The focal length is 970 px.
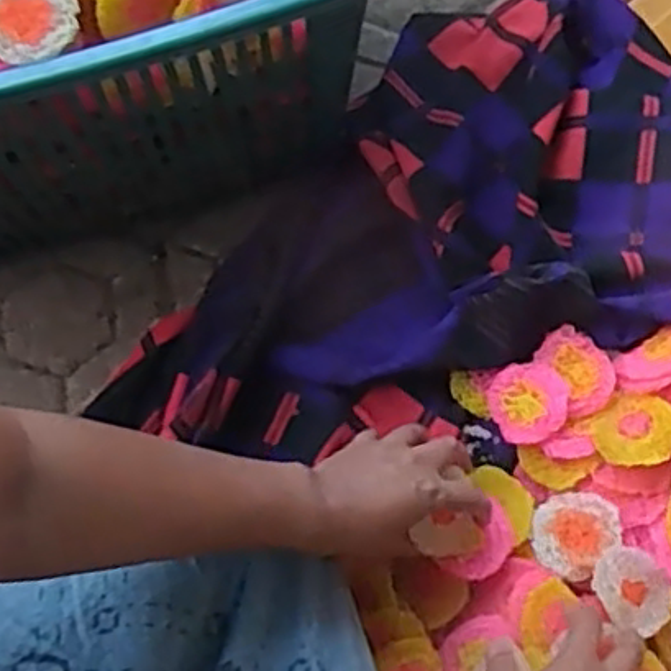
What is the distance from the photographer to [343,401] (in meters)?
0.76

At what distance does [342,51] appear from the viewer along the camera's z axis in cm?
71.4

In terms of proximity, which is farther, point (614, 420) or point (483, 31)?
point (483, 31)

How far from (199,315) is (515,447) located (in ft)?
0.87

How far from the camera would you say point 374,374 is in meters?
0.74

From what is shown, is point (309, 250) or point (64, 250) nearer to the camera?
point (309, 250)

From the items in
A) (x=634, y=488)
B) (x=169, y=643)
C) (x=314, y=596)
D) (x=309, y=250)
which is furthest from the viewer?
(x=309, y=250)

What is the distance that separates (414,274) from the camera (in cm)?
77.6

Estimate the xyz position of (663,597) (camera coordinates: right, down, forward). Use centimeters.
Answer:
(23.2, 18.5, 67.5)

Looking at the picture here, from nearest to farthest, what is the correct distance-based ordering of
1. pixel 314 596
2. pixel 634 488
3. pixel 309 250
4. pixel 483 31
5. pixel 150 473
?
pixel 150 473 < pixel 314 596 < pixel 634 488 < pixel 309 250 < pixel 483 31

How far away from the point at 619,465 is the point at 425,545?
156 mm

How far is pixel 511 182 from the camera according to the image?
0.80m

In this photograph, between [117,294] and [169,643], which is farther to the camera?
[117,294]

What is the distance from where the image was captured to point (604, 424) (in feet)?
2.33

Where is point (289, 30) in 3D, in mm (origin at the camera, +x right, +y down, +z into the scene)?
(-31, -208, 660)

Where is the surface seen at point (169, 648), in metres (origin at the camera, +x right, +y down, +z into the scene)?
(-0.093, 0.177, 0.558)

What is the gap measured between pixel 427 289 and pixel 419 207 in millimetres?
76

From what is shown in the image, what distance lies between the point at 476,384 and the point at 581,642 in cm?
23.1

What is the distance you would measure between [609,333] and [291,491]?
29.6 cm

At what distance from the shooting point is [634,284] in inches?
29.03

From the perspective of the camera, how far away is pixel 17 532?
444 mm

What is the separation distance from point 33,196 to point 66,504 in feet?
1.27

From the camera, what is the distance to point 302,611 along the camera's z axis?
2.021 ft
